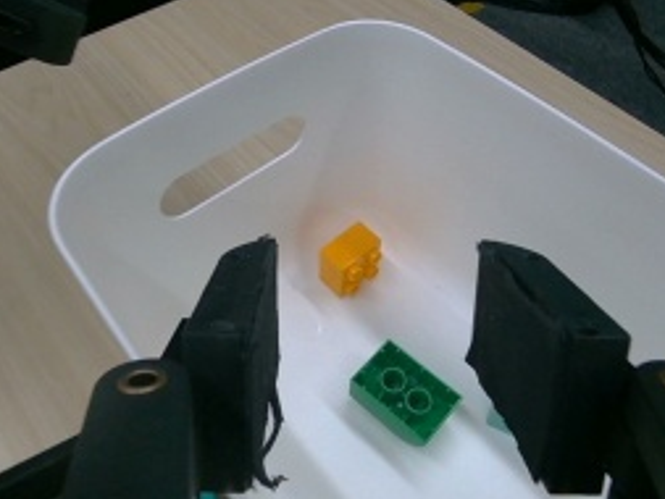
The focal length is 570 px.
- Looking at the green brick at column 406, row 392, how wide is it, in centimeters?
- Something like 4.6 centimeters.
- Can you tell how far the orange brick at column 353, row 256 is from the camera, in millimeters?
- About 320 millimeters from the camera.
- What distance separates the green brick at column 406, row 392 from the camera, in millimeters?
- 286 millimeters, roughly.
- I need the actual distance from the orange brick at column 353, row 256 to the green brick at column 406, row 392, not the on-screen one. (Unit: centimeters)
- I'd say 8.0 centimeters.
